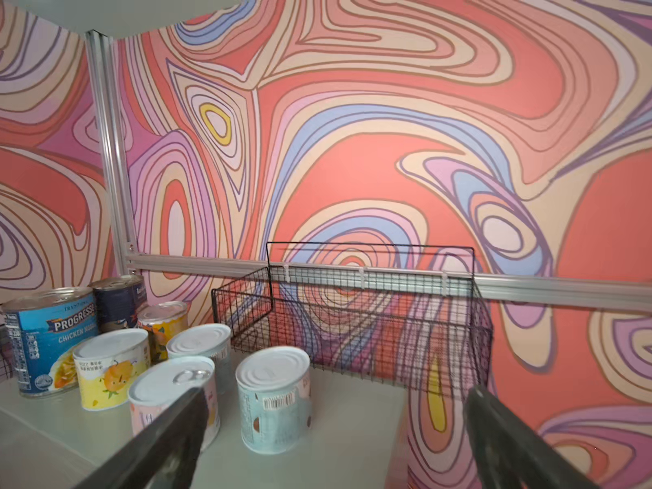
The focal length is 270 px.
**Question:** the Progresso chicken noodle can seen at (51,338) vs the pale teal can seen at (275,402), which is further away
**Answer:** The Progresso chicken noodle can.

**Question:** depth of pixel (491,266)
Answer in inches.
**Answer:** 17.2 in.

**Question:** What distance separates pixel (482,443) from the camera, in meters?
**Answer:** 0.084 m.

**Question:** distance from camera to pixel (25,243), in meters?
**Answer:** 0.565 m.

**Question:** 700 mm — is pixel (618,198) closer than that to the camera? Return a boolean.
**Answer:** True

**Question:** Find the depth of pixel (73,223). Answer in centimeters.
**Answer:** 63.7 cm.

